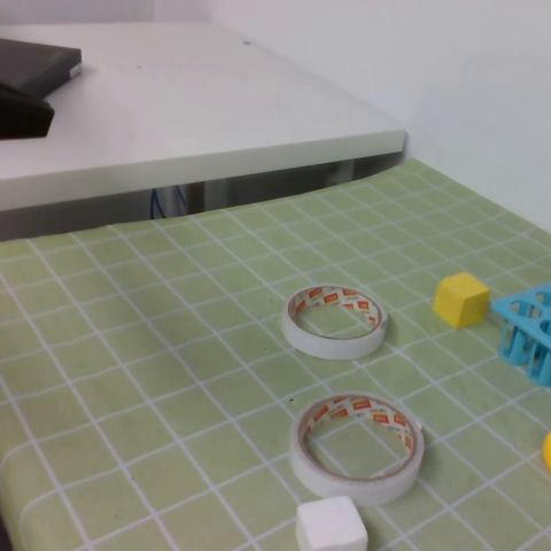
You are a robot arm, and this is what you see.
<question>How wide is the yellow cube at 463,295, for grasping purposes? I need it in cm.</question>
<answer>4.9 centimeters.</answer>
